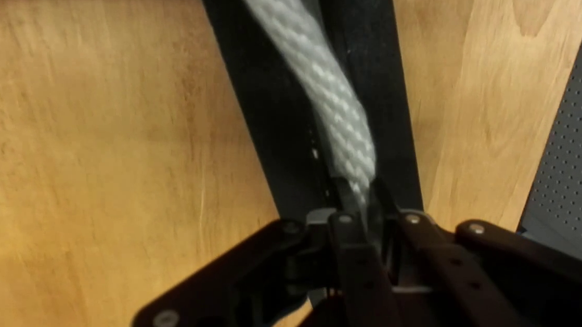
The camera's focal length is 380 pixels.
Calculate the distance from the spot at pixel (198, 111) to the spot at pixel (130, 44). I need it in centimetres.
4.6 centimetres
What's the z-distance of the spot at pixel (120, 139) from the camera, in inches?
8.2 inches
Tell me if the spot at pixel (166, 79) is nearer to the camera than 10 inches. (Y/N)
Y
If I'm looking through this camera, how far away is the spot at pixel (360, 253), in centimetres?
10.1 centimetres
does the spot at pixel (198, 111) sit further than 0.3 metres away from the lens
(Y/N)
N
